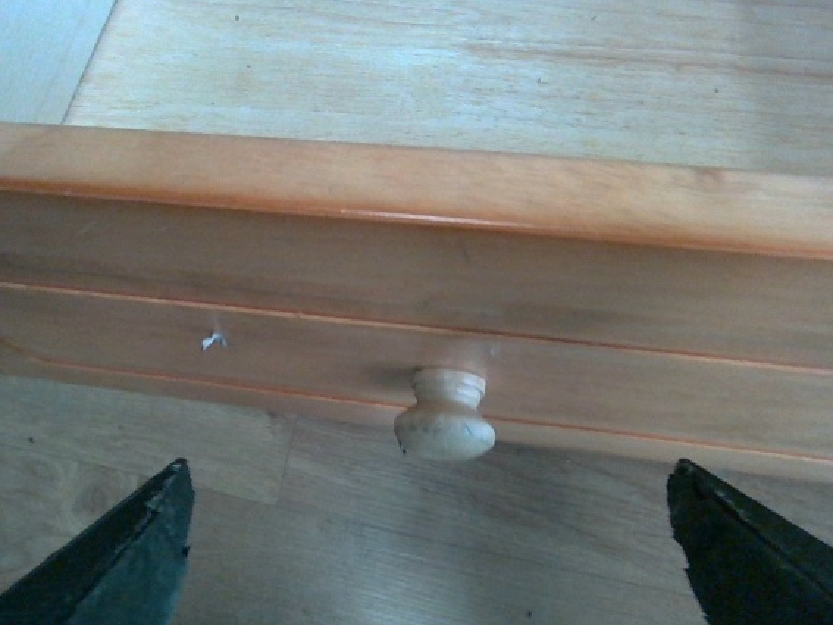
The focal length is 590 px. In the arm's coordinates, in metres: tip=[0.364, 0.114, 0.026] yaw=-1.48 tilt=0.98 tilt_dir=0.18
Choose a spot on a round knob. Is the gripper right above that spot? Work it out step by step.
Round knob: at (445, 416)
Spot straight below the gripper: (440, 589)
Gap right in the image ~ 0.006 m
Gap up in the image ~ 0.020 m
Image right, in the arm's axes = (cos(yaw), sin(yaw)) = (cos(-1.48), sin(-1.48)) = (0.091, -0.996)
Image up, in the arm's axes = (-sin(yaw), cos(yaw)) = (0.996, 0.091)
Move = gap right * image right + gap up * image up = 0.006 * (0.091, -0.996) + 0.020 * (0.996, 0.091) = (0.020, -0.004) m
New position = tip + move = (0.364, 0.114) + (0.020, -0.004) = (0.384, 0.110) m
Length of the move = sqrt(0.020**2 + (-0.004)**2) = 0.02040 m
Lined up (within 0.02 m)? 0.02040 >= 0.02, so no
